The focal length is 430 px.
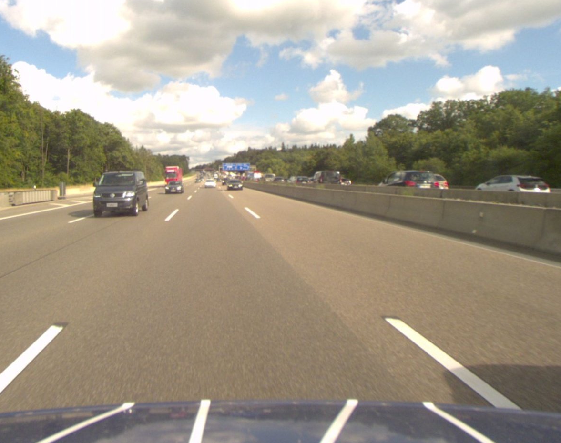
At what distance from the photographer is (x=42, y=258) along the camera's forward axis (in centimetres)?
887

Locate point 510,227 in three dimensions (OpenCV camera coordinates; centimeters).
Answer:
(461, 7, 1006)

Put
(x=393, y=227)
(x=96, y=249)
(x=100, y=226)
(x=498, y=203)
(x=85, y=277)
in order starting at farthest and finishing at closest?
1. (x=100, y=226)
2. (x=393, y=227)
3. (x=498, y=203)
4. (x=96, y=249)
5. (x=85, y=277)

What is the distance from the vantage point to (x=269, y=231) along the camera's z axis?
515 inches

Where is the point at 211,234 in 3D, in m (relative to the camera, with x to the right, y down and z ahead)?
(-2.17, 0.36, 12.80)

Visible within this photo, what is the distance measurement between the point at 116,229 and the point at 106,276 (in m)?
7.14

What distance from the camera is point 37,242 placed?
11.1 metres

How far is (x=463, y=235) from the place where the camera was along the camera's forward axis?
11477mm

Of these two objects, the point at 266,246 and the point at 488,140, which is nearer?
the point at 266,246

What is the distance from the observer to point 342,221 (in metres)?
15.9

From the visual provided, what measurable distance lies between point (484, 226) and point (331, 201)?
1250cm

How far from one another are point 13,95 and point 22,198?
192 ft

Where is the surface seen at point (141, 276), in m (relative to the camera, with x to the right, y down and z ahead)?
(-2.48, 0.96, 7.38)

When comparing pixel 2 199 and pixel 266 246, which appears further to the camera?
pixel 2 199

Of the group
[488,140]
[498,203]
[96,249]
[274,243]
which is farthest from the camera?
[488,140]

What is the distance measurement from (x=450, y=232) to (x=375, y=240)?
1.95m

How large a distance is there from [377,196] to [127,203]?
391 inches

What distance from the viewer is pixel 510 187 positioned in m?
26.5

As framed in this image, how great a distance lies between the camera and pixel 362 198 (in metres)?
18.9

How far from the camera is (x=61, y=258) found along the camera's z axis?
880cm

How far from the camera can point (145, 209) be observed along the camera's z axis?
20828mm

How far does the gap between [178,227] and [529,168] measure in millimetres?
47960
